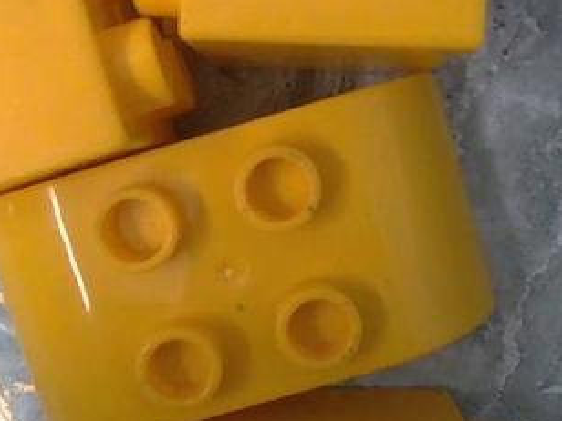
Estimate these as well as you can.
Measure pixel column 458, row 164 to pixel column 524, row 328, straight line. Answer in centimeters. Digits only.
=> 2.7
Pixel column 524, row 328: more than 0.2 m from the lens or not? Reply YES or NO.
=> NO
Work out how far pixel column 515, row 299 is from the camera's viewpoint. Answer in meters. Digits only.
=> 0.101
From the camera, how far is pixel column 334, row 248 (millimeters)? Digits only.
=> 82
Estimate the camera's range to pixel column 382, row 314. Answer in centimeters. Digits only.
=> 8.3
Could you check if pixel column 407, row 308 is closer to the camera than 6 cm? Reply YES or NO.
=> NO
